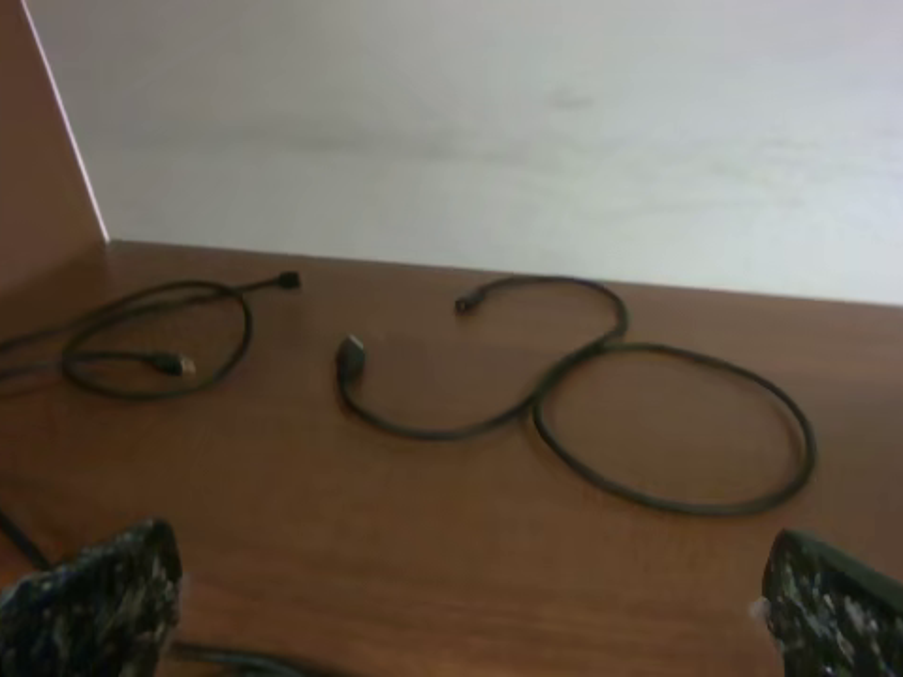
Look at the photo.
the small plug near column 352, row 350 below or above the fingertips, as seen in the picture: above
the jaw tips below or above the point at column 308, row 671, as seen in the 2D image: above
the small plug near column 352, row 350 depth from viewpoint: 0.470m
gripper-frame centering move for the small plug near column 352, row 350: left: 0.102m and down: 0.142m
